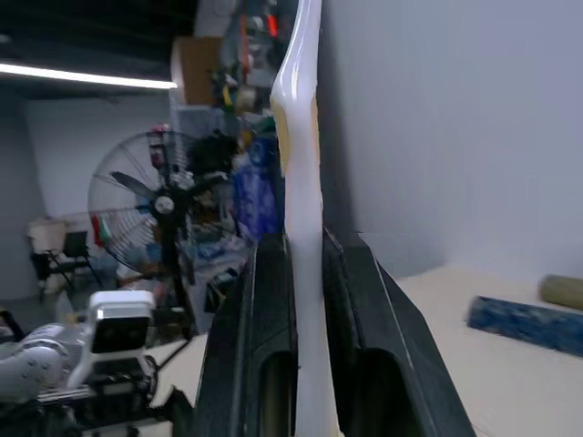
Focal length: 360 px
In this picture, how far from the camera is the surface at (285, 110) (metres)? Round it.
0.09 metres
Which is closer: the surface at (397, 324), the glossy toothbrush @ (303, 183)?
the surface at (397, 324)
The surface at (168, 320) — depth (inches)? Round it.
13 inches
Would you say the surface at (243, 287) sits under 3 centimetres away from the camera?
no
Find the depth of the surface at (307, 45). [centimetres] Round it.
10 centimetres
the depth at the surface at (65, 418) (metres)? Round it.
0.26 metres
